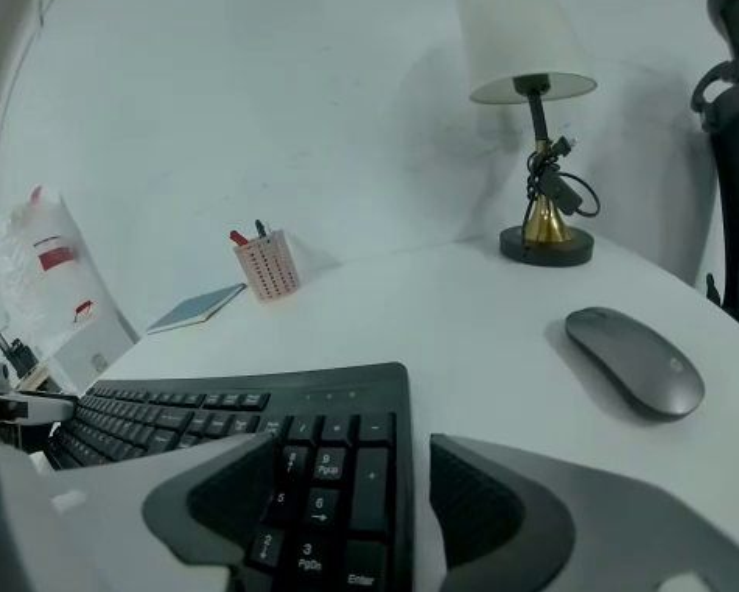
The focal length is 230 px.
Of point x=167, y=296 and point x=199, y=366, the one in front from the camera's view is point x=199, y=366.
The estimated depth of point x=388, y=158 from the camera is 36.0 centimeters.
The range from the camera to point x=352, y=285 is 33.7 centimeters.
From the viewpoint of this photo, point x=243, y=374 is 20.2 centimeters away.
The range from the camera to point x=377, y=496 is 8.3 centimeters.
